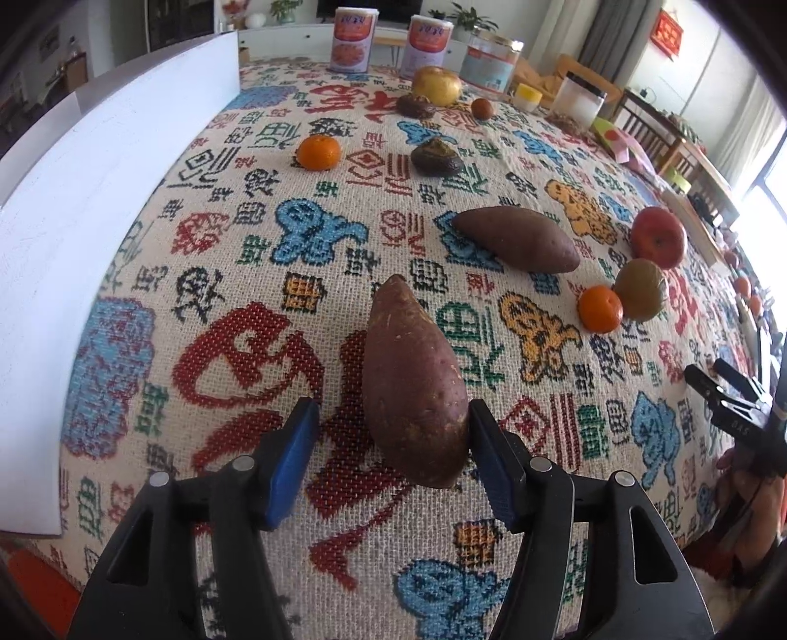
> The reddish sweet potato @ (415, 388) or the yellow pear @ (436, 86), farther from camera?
the yellow pear
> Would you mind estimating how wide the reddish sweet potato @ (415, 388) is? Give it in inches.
roughly 1.4 inches
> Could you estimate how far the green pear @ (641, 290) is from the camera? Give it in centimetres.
roughly 16.2 centimetres
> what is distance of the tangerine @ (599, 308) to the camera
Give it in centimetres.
roughly 15.9 centimetres
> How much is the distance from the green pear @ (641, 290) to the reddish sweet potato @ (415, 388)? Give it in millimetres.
roughly 190 millimetres
